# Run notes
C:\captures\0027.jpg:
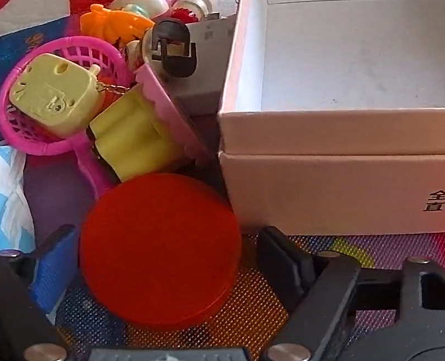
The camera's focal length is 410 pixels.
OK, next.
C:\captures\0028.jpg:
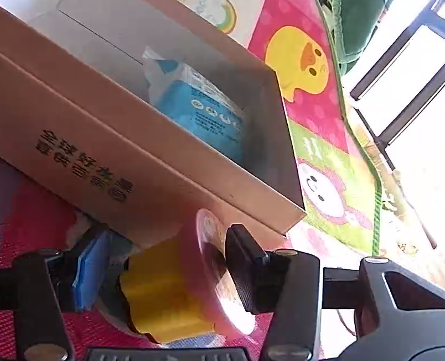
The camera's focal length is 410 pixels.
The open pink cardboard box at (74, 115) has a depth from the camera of 6.5 inches.
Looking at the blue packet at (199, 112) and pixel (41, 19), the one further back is pixel (41, 19).
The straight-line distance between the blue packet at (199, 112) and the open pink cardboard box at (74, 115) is 4.0 inches.
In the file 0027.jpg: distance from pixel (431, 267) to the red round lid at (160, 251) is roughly 3.3 inches
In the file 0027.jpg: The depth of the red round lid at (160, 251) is 5.2 inches.
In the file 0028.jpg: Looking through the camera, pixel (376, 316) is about 2.9 inches away.
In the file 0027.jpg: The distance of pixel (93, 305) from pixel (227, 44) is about 6.5 inches.
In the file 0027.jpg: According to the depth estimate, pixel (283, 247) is 4.5 inches from the camera.
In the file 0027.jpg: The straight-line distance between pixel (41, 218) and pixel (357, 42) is 8.5 inches.
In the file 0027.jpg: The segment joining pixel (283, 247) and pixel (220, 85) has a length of 5.0 inches.
